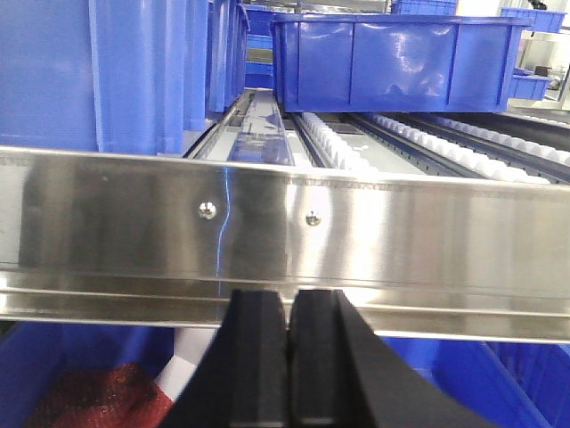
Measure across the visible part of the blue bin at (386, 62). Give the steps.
Actual span ≈ 47.7 cm
Endpoints: (272, 62), (515, 63)
Apparent span = √((515 − 272)² + (63 − 62)²) = 243 px
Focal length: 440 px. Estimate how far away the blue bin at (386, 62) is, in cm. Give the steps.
Distance = focal length × actual span / apparent span = 440 × 47.7 / 243 = 86.4 cm
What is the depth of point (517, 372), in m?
0.791
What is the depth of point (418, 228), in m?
0.245
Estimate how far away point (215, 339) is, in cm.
8.7
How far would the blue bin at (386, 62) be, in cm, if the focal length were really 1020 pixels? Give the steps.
Distance = focal length × actual span / apparent span = 1020 × 47.7 / 243 = 200.2 cm
